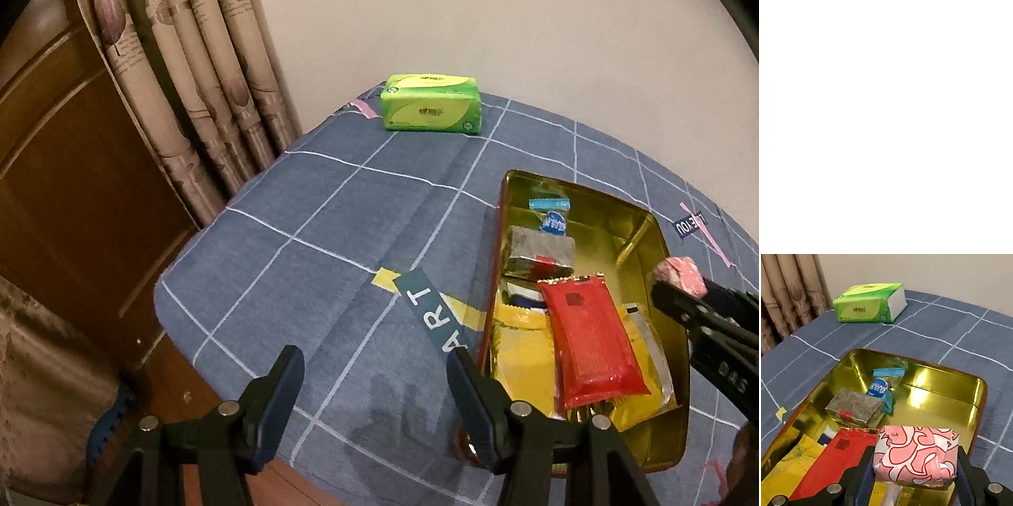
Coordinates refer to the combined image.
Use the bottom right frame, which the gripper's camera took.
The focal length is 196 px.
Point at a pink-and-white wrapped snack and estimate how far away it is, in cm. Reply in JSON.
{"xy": [917, 458], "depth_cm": 10.2}
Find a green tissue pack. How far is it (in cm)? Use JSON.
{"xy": [869, 307], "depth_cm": 34.6}
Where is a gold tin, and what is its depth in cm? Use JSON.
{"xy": [946, 375], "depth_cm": 21.2}
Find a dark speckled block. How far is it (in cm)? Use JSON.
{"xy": [853, 409], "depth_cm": 20.6}
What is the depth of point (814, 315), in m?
0.774
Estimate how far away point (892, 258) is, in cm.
43.9
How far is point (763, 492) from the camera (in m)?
0.134
